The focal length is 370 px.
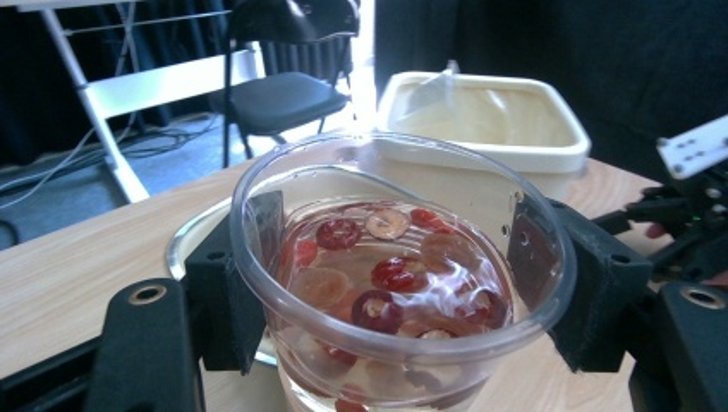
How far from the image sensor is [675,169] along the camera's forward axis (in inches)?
10.96

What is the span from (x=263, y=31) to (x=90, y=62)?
46.11 inches

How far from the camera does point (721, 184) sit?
0.275m

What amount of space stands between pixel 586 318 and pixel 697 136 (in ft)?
1.002

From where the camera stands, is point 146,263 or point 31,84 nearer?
point 146,263

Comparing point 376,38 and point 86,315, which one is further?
point 376,38

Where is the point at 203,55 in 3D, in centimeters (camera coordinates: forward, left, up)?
(191.8, 83.1, 78.0)

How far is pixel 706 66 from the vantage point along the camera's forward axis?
0.974m

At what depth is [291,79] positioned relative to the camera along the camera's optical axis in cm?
133.7

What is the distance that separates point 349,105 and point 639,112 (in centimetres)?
89.1

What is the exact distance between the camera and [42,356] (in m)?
0.297

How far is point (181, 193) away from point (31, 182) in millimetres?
1646

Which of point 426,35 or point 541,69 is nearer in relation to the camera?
point 541,69

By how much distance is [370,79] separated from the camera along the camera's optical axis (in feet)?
5.785

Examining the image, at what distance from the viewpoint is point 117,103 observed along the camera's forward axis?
5.208 ft

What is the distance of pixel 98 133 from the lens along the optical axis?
5.066 feet

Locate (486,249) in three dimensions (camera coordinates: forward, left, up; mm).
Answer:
(105, -35, -12)
